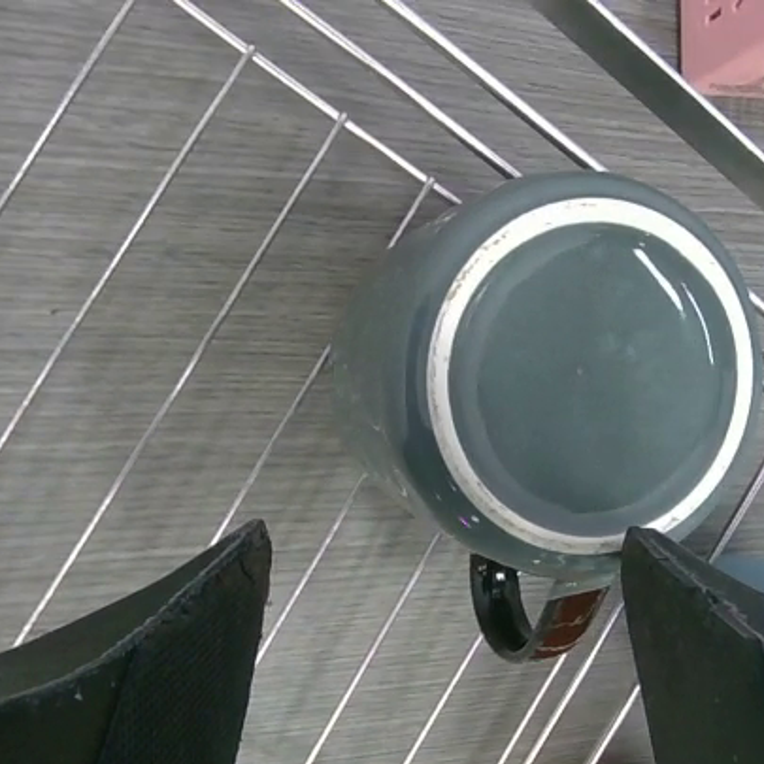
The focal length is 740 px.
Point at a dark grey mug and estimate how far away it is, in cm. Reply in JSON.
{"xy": [549, 353], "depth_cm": 14.4}
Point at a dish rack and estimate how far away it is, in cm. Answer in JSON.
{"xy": [591, 38], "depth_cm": 14.4}
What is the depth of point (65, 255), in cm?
21.6
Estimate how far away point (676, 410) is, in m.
0.153
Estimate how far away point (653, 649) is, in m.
0.128
